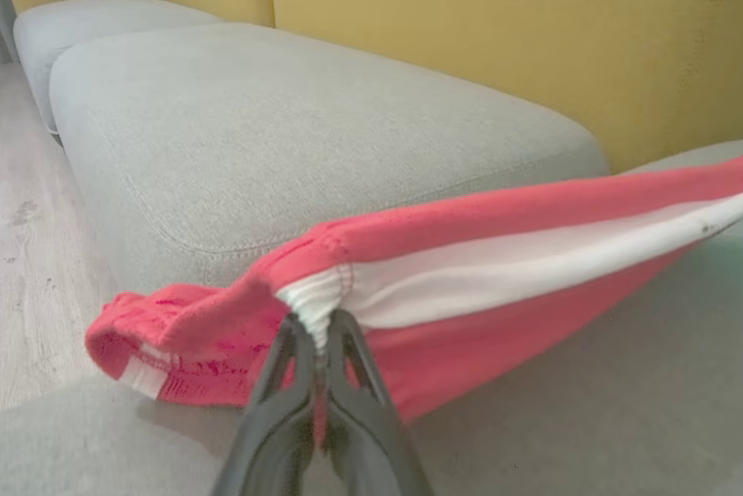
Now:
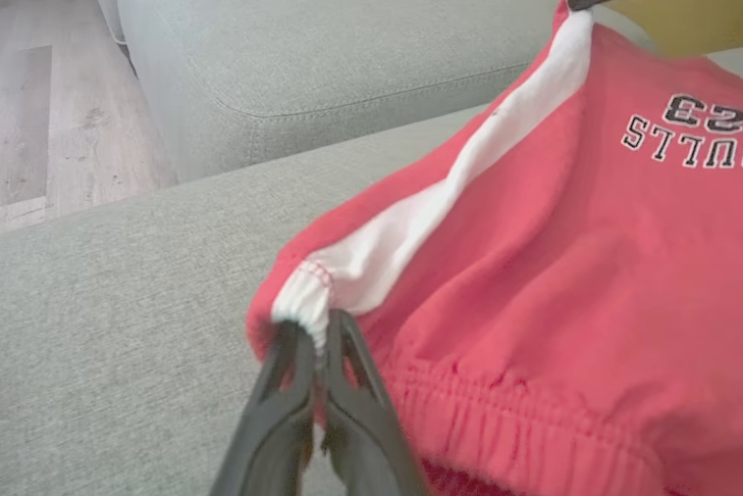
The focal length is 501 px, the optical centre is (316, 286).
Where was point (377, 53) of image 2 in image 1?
[332, 174]
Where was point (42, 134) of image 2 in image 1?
out of view
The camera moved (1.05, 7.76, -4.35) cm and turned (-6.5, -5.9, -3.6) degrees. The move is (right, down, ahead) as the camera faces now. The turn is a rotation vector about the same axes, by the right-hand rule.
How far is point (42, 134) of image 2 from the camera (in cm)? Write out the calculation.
Same point in image 1: out of view, so can't triangulate
Depth ≈ 123.6 cm
